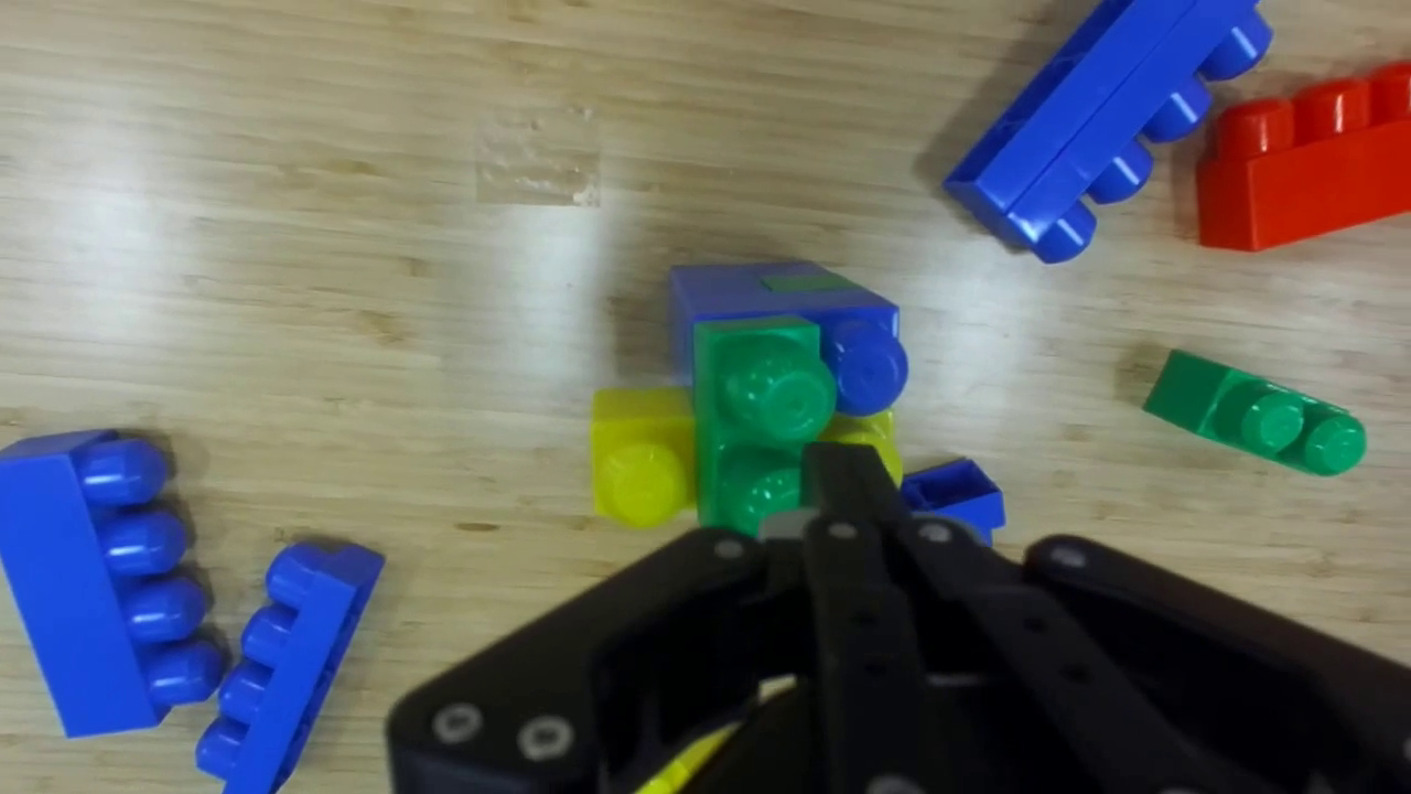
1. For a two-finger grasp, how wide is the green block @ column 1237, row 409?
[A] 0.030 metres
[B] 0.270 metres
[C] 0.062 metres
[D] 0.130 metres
[A]
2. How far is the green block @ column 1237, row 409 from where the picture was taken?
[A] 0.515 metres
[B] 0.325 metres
[B]
